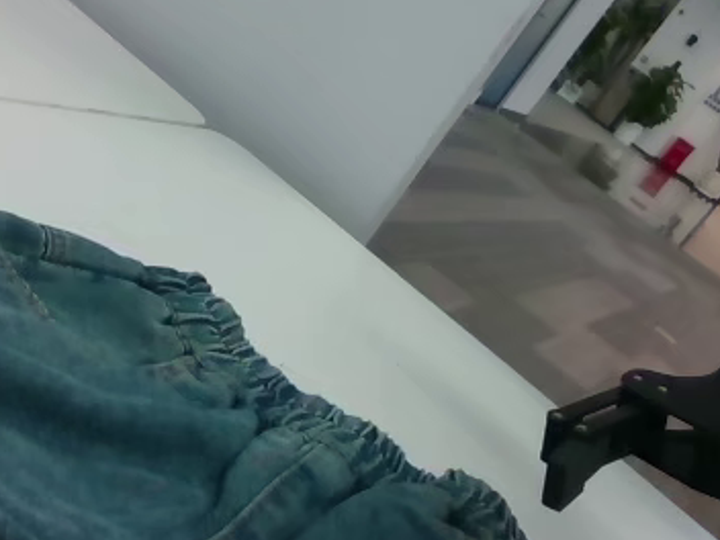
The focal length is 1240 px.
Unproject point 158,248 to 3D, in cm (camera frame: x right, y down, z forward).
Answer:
(-11.0, -1.2, 67.3)

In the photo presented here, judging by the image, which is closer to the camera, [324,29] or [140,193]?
[140,193]

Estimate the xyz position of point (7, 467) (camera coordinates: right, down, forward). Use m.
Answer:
(-0.114, 0.064, 0.395)

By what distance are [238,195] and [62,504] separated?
0.481 meters

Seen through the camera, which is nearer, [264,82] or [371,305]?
[371,305]

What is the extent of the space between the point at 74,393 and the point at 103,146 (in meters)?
0.346

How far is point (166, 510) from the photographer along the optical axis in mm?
421

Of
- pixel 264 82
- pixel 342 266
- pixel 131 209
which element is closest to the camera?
pixel 131 209

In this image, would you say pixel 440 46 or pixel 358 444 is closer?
pixel 358 444

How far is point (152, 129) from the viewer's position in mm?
860

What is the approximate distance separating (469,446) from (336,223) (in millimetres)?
289

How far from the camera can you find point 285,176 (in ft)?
3.364

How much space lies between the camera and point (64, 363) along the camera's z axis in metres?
0.461

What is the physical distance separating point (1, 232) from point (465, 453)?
0.302 metres

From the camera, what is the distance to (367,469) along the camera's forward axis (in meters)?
0.501

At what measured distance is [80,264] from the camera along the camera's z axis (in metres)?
0.537

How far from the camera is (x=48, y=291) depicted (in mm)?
513

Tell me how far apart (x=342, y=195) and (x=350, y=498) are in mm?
549

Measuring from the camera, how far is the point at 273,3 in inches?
40.24

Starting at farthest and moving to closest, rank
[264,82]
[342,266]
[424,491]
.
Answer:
[264,82] > [342,266] > [424,491]

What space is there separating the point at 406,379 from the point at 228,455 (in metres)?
0.282

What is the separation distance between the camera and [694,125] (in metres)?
6.008

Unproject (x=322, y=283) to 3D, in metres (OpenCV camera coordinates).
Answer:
(-0.024, 0.009, 0.800)
